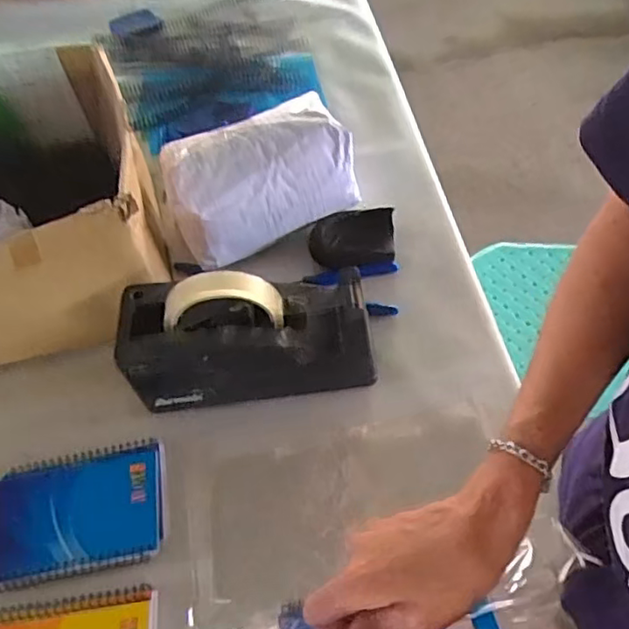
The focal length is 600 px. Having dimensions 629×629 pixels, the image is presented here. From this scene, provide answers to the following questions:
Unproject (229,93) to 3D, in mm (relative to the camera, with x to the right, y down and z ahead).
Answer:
(-103, -271, 747)

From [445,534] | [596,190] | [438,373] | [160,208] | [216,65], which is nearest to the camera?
[445,534]

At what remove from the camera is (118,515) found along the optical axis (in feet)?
1.56

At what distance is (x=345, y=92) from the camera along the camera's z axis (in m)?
0.75

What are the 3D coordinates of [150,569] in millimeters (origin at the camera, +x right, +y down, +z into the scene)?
(-120, 189, 455)

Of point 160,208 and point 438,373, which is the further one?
point 160,208

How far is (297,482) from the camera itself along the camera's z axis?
1.626 ft

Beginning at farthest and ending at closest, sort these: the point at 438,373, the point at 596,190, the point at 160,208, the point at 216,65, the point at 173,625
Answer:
the point at 596,190 > the point at 216,65 > the point at 160,208 > the point at 438,373 > the point at 173,625

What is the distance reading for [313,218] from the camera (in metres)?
0.60

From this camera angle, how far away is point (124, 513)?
18.80 inches

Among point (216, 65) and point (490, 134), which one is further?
point (490, 134)

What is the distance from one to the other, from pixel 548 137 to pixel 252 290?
1.55m

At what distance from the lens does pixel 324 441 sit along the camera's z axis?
50.8 cm

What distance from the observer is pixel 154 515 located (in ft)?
1.57

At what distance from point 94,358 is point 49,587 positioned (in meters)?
0.20

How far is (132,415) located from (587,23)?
201.3cm

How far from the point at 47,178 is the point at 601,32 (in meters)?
1.86

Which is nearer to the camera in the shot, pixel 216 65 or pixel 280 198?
pixel 280 198

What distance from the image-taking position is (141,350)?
466mm

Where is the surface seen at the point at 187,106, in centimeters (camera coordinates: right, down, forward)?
(-15.3, -25.3, 74.4)

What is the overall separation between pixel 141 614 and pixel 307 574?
11.9 centimetres

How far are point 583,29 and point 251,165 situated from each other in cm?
180.0

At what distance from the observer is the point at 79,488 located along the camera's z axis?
0.49 metres
